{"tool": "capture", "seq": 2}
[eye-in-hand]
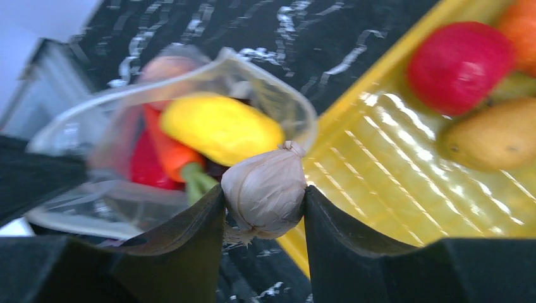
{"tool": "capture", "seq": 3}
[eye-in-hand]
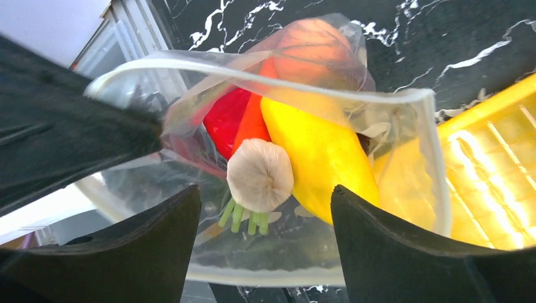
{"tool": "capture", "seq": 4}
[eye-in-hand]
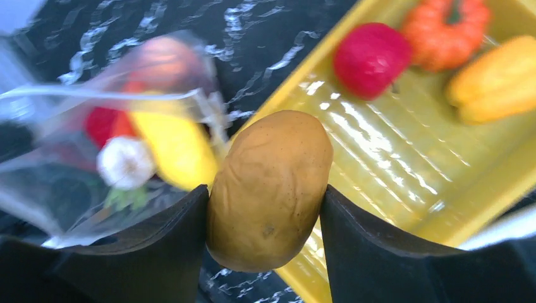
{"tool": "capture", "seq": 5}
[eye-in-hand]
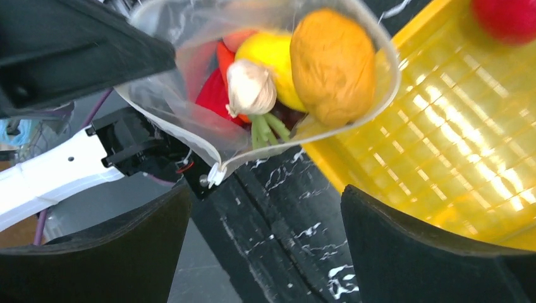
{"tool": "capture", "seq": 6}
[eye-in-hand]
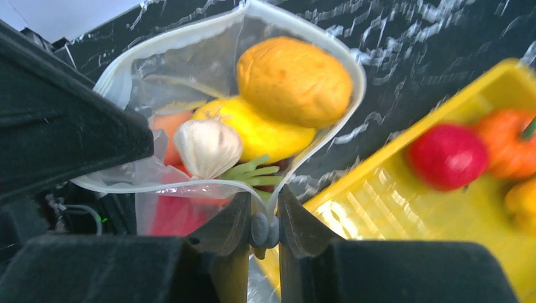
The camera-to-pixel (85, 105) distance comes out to 90 millimeters.
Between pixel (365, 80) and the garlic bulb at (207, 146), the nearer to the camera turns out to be the garlic bulb at (207, 146).
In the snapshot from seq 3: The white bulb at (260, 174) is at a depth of 181 millimeters.
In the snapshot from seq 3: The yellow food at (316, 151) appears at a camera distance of 188 millimeters.
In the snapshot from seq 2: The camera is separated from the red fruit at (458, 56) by 220 millimeters.
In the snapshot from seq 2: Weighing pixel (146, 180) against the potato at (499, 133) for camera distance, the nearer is the potato at (499, 133).
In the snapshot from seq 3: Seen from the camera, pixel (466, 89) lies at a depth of 266 millimeters.
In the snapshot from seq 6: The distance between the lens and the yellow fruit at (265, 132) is 193 millimeters.
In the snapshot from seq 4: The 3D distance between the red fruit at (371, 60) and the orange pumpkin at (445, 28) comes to 81 millimeters.
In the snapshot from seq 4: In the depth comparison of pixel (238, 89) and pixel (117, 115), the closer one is pixel (117, 115).
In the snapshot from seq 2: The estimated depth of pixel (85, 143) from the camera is 156 millimeters.
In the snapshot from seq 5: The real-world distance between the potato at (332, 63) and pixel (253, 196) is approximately 280 millimeters.
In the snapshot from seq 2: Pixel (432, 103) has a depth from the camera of 248 millimeters.
